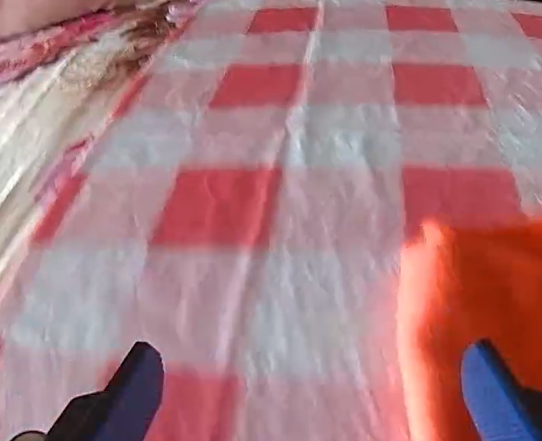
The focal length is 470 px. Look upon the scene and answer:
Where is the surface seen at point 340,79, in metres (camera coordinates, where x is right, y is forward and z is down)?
(0.044, 0.292, -0.092)

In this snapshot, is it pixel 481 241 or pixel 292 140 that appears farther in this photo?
pixel 292 140

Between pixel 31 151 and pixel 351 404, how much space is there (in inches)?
20.39

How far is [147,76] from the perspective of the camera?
0.335 metres

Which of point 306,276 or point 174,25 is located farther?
point 174,25

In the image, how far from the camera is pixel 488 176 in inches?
8.38

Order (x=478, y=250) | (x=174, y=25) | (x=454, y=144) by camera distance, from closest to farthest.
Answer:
(x=478, y=250)
(x=454, y=144)
(x=174, y=25)

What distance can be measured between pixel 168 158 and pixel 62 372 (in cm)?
13.1

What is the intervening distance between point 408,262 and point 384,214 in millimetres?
33

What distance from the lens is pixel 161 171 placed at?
0.251 meters

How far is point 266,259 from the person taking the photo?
0.648ft

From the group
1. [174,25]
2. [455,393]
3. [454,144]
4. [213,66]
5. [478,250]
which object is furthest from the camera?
[174,25]

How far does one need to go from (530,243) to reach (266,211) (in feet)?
0.386

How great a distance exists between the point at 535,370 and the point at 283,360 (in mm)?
89

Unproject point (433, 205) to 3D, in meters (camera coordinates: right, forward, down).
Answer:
(0.074, 0.204, -0.007)

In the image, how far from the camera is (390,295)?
17.6cm

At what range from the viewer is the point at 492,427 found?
8.8 centimetres

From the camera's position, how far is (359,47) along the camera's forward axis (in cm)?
32.1

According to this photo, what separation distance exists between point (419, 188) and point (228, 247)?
93 mm

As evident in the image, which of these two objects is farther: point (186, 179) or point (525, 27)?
point (525, 27)

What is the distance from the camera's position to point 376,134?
247mm

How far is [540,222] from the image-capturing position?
0.566 feet

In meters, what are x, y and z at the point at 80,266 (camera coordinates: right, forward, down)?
(-0.091, 0.211, 0.021)
